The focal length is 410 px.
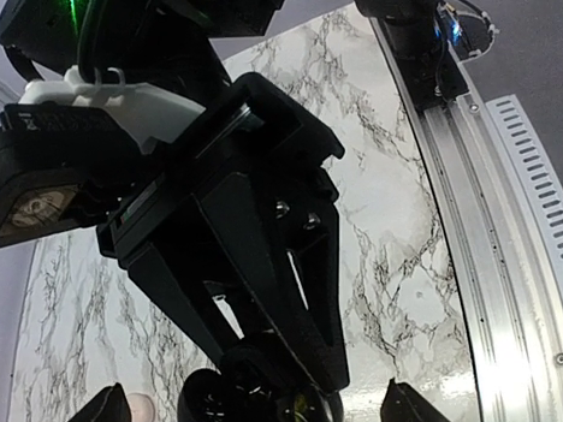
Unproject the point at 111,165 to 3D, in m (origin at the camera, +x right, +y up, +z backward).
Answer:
(-0.045, 0.012, -0.100)

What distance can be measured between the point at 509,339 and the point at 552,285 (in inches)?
2.41

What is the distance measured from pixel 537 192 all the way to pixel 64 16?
1.303ft

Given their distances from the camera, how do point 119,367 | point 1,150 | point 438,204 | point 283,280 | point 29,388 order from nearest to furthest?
point 1,150 → point 283,280 → point 438,204 → point 119,367 → point 29,388

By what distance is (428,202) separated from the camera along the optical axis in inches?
15.25

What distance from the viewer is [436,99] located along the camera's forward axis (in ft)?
1.417

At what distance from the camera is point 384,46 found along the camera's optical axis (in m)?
0.510

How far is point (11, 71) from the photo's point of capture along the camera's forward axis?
68.2 cm

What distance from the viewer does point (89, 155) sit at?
9.2 centimetres

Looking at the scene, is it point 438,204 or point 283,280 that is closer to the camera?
point 283,280

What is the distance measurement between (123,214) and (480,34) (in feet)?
1.608

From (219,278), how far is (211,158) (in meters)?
0.049

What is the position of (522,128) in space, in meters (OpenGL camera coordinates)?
(0.257, 0.085, -0.374)

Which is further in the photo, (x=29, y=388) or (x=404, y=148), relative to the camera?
(x=29, y=388)

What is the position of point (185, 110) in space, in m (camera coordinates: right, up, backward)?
(-0.034, 0.036, -0.138)

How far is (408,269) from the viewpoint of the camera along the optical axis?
36.9 cm

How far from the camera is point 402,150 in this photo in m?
0.427

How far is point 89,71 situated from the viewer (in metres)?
0.099

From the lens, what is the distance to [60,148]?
84 millimetres

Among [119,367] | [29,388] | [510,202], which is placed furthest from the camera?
[29,388]

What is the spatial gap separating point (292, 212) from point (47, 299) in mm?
633

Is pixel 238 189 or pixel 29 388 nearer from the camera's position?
pixel 238 189

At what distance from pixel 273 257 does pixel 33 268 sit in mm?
728
